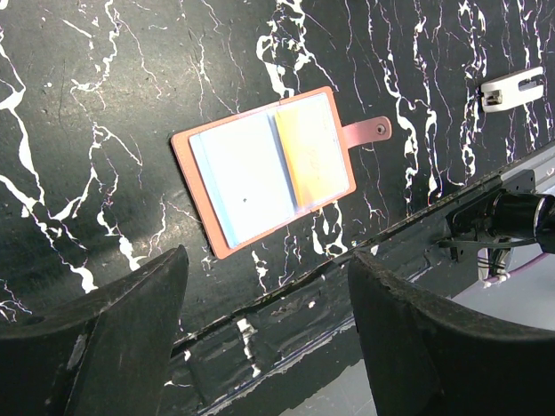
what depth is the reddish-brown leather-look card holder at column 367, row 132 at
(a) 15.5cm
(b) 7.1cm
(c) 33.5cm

(c) 33.5cm

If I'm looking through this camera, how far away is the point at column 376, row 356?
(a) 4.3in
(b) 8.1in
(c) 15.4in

(a) 4.3in

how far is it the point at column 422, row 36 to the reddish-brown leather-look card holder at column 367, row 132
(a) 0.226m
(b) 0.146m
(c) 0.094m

(b) 0.146m

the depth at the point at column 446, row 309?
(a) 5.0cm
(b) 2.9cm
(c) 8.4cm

(c) 8.4cm

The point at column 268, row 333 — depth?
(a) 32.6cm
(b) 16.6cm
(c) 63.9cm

(a) 32.6cm

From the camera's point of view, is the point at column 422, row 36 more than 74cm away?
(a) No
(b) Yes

(a) No

